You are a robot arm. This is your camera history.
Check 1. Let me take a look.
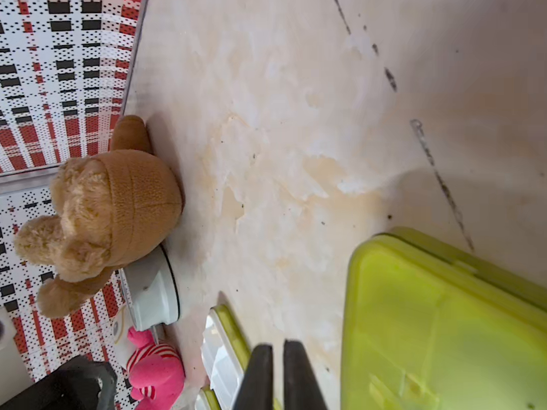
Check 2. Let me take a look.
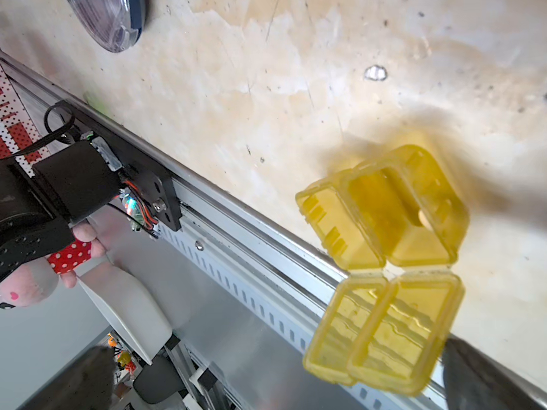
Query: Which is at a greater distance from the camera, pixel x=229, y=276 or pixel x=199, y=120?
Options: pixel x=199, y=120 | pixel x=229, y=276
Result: pixel x=229, y=276
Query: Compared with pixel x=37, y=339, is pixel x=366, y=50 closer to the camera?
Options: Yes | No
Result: Yes
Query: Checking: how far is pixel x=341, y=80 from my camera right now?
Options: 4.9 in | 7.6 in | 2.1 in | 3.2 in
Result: 4.9 in
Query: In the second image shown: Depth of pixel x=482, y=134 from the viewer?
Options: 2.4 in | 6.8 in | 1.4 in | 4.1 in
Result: 4.1 in
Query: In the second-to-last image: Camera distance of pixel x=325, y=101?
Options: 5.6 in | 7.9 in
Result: 5.6 in
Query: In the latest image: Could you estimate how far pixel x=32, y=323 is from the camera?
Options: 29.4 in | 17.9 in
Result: 29.4 in
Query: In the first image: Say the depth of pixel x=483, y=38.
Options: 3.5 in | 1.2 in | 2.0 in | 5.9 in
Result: 3.5 in
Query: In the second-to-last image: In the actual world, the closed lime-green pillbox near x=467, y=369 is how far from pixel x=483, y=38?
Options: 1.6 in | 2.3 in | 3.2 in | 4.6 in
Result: 3.2 in
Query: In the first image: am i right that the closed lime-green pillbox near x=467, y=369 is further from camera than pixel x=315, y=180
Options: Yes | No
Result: No
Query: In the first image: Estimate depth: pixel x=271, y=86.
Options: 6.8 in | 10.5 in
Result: 6.8 in
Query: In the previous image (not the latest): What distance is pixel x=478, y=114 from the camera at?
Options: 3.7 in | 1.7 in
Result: 3.7 in
